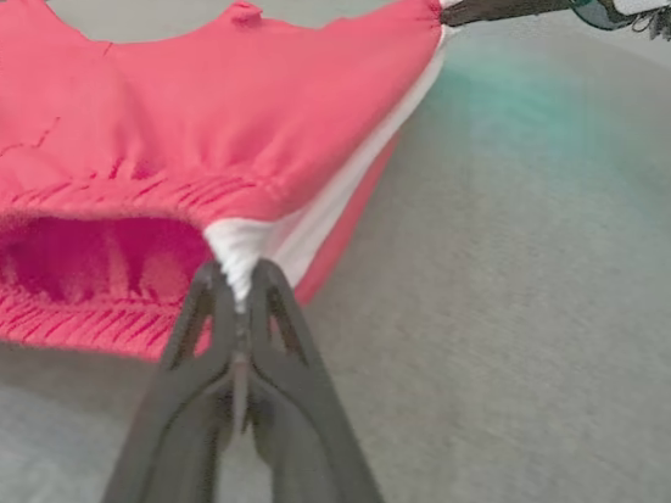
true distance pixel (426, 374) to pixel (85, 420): 11.8 cm
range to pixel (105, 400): 17.6 cm
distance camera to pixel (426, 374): 22.0 cm
